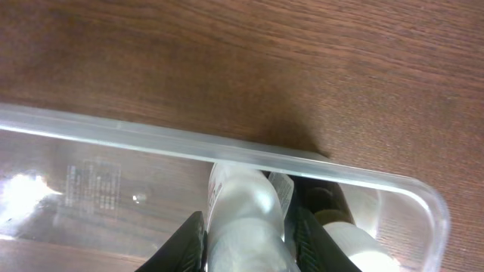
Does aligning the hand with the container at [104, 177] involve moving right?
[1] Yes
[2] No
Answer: 2
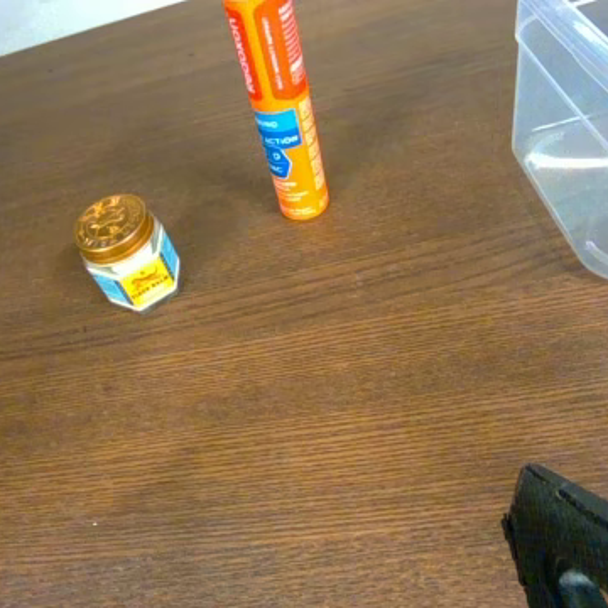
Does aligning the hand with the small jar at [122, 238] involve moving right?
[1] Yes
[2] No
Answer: 2
